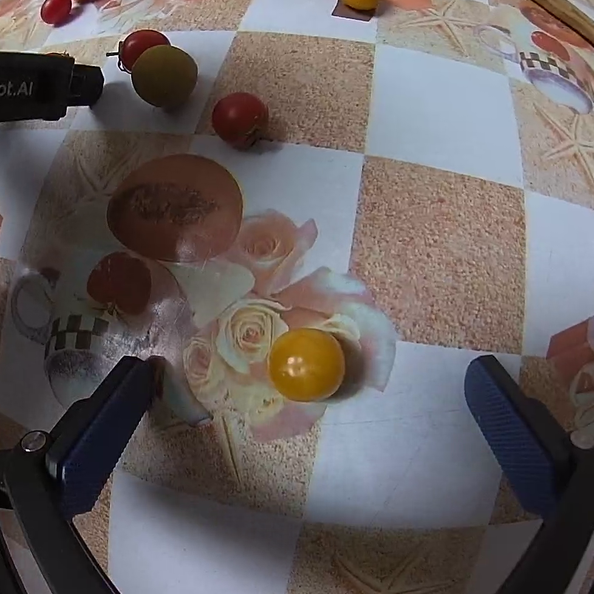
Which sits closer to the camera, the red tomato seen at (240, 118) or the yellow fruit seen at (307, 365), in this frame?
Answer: yellow fruit
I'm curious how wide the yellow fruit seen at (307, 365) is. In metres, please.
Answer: 0.020
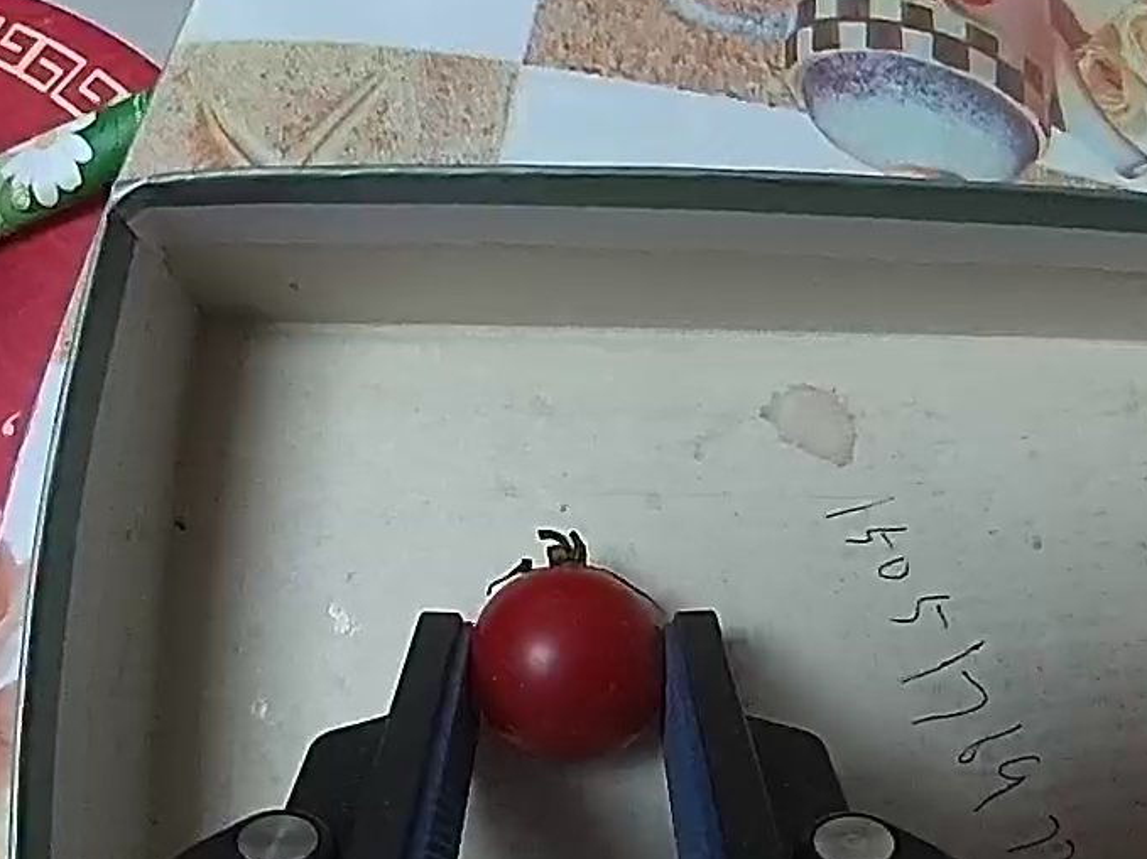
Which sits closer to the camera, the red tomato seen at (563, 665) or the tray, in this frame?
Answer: red tomato
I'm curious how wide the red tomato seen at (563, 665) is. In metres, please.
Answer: 0.023
